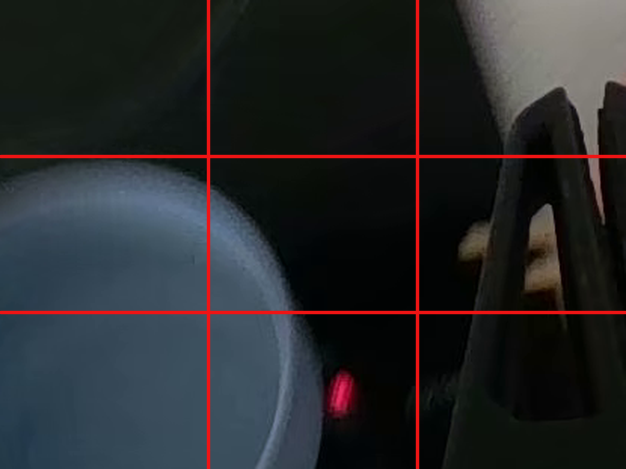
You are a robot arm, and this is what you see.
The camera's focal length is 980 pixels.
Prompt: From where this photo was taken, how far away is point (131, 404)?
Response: approximately 296 millimeters

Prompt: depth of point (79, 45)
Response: approximately 387 millimeters

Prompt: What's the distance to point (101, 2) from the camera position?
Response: approximately 395 millimeters

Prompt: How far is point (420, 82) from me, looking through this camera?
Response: approximately 338 millimeters

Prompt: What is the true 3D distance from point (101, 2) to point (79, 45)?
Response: approximately 21 millimeters

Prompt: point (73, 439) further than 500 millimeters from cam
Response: no

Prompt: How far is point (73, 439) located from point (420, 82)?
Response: approximately 154 millimeters

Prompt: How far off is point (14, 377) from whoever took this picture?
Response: approximately 300 millimeters

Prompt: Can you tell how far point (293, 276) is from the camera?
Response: approximately 313 millimeters

